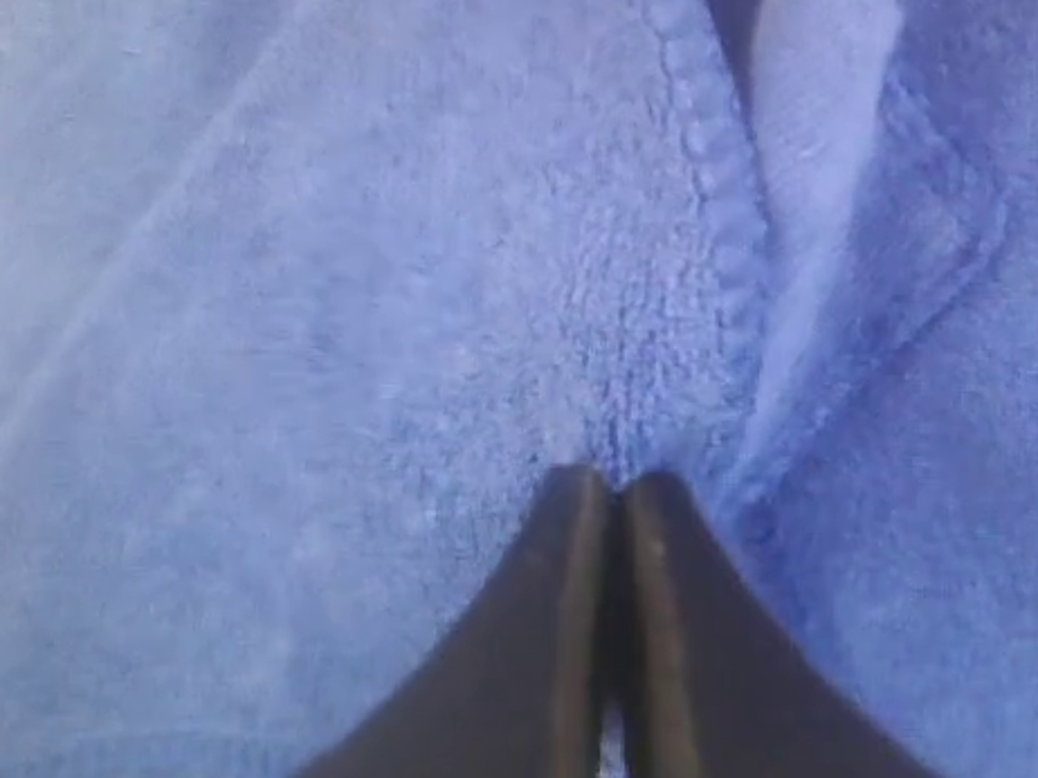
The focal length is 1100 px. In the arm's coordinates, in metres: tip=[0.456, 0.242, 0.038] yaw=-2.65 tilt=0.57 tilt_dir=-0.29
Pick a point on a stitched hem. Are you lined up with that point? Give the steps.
Stitched hem: at (704, 133)
Going straight down, the gripper lands at: (682, 516)
Offset right in the picture ≈ 0.004 m
Offset up in the picture ≈ 0.049 m
Picture right, in the arm's axes = (cos(yaw), sin(yaw)) = (cos(-2.65), sin(-2.65)) = (-0.882, -0.472)
Picture up, in the arm's axes = (-sin(yaw), cos(yaw)) = (0.472, -0.882)
Move = offset right * picture right + offset up * picture up = 0.004 * (-0.882, -0.472) + 0.049 * (0.472, -0.882) = (0.020, -0.045) m
Target = tip + move = (0.456, 0.242) + (0.020, -0.045) = (0.476, 0.197) m
Length of the move = sqrt(0.020^2 + (-0.045)^2) = 0.049 m
Lined up (within 0.02 m)? 0.049 >= 0.02, so no
